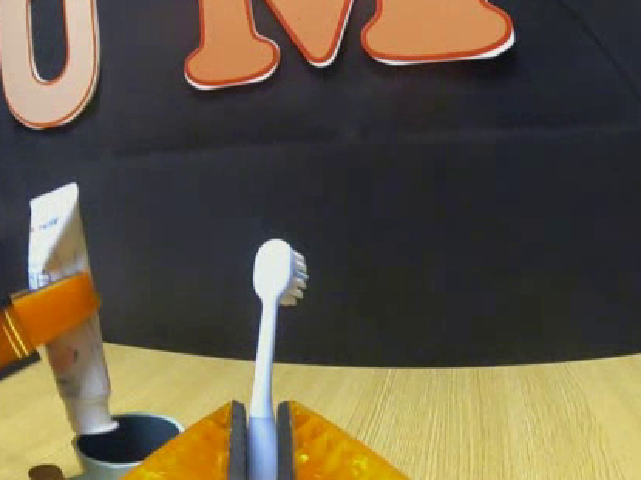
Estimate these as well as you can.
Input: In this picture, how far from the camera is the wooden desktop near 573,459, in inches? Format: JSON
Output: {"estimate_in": 13.7}
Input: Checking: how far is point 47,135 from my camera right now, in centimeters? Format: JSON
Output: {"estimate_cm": 67.3}
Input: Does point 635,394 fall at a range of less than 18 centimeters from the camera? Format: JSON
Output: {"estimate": false}
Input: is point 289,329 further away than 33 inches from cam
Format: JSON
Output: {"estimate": false}
